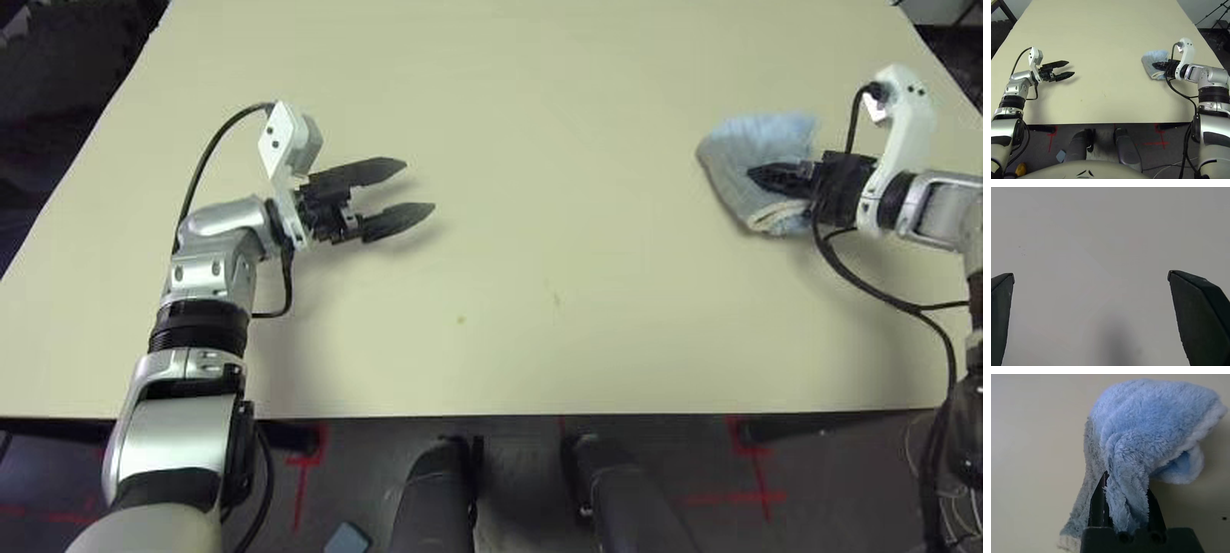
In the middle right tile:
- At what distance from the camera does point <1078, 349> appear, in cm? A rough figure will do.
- 17 centimetres
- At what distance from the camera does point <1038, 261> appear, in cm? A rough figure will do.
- 20 centimetres
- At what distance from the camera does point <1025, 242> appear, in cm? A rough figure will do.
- 21 centimetres
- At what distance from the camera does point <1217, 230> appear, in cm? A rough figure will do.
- 29 centimetres
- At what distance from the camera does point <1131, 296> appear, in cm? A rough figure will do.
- 20 centimetres
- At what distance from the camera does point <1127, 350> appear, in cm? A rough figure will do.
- 17 centimetres
